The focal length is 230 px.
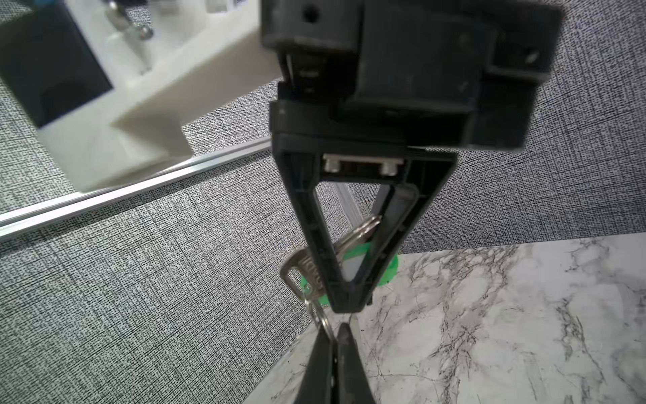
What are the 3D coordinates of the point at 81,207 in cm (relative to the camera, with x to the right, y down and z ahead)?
(-43.5, 0.0, 39.1)

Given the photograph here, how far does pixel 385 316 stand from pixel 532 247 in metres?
0.319

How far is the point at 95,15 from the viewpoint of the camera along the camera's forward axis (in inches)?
2.55

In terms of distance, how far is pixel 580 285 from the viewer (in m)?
0.334

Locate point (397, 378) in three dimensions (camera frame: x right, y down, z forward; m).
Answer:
(0.100, 0.247, 0.348)

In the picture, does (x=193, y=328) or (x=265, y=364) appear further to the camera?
(x=265, y=364)

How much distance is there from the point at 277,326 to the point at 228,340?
11.9 cm

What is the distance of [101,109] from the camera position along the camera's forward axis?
6.8 cm

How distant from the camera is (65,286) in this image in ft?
1.247

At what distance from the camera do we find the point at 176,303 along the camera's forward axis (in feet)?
1.546

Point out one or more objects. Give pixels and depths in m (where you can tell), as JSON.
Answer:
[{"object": "keys", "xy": [297, 269], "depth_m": 0.107}, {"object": "thin wire ring", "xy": [323, 322]}]

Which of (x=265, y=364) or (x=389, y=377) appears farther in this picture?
(x=265, y=364)

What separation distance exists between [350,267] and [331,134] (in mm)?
63

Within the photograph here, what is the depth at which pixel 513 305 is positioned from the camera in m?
0.360

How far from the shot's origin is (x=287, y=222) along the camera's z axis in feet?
2.226

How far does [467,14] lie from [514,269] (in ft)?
1.685

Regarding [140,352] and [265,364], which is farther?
[265,364]

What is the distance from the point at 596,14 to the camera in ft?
1.162
